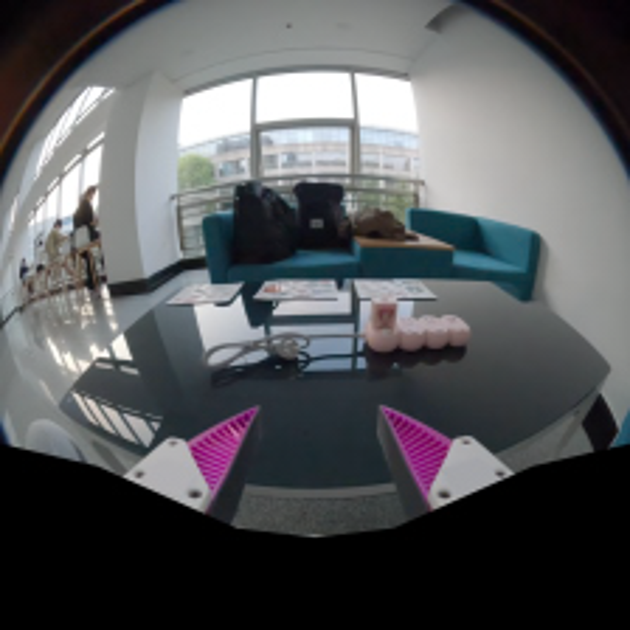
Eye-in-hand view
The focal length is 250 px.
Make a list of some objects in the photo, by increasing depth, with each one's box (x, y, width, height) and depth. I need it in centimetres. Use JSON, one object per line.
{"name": "white paper sheet", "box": [354, 278, 82, 23], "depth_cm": 65.7}
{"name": "white paper sheet", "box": [253, 281, 85, 20], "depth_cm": 65.7}
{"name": "white paper sheet", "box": [166, 284, 76, 23], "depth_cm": 67.1}
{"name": "black backpack", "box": [233, 183, 65, 81], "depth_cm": 100.8}
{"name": "teal sofa", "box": [202, 211, 158, 73], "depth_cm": 104.7}
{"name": "brown bag", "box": [352, 208, 53, 34], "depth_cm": 106.5}
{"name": "teal sofa", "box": [405, 208, 135, 93], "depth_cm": 120.6}
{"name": "black backpack", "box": [292, 183, 57, 67], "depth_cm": 135.3}

